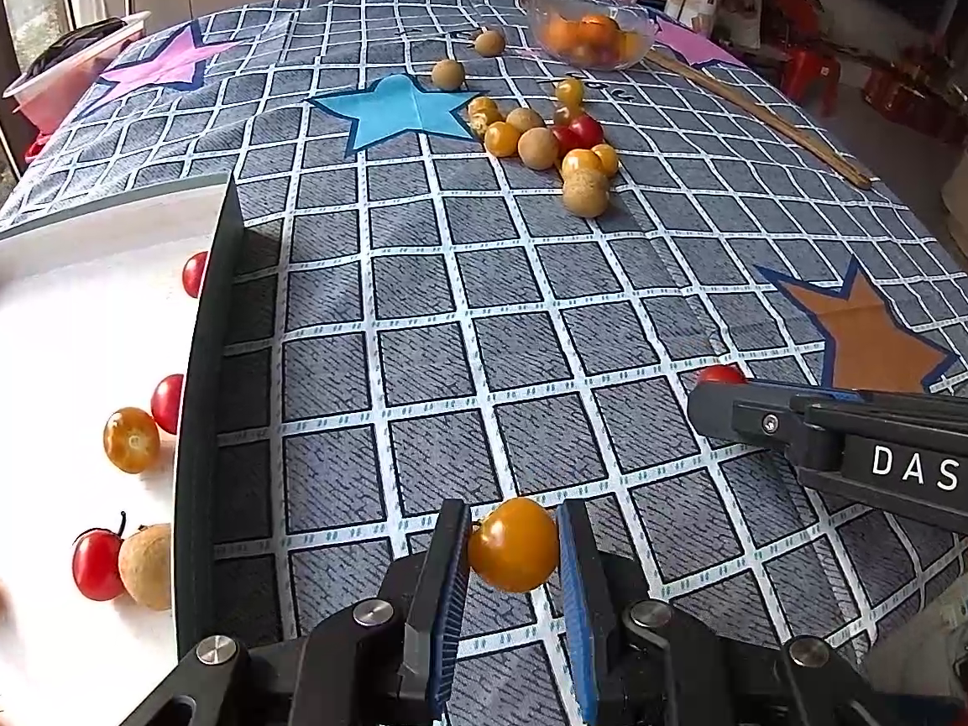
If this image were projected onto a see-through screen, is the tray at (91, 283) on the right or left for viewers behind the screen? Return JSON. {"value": "right"}
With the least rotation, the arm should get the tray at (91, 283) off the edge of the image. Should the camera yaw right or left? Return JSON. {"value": "right"}
